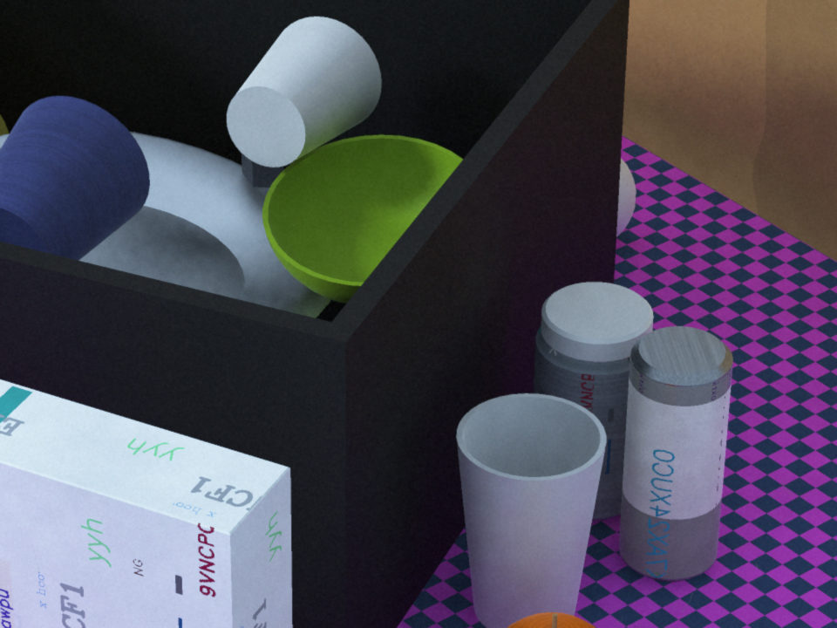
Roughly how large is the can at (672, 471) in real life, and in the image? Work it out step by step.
Actual span ≈ 14.0 cm
Opposite edges: (664, 581), (684, 326)
Apparent span = sqrt((684 - 664)^2 + (581 - 326)^2) = 256 px
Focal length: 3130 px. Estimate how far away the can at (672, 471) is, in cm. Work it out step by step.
Depth = focal length * actual span / apparent span = 3130 * 14.0 / 256 = 171.2 cm
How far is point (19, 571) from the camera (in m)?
1.439
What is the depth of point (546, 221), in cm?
172.8
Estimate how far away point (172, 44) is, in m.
1.911
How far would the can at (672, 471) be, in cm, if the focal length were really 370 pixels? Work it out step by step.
Depth = focal length * actual span / apparent span = 370 * 14.0 / 256 = 20.2 cm
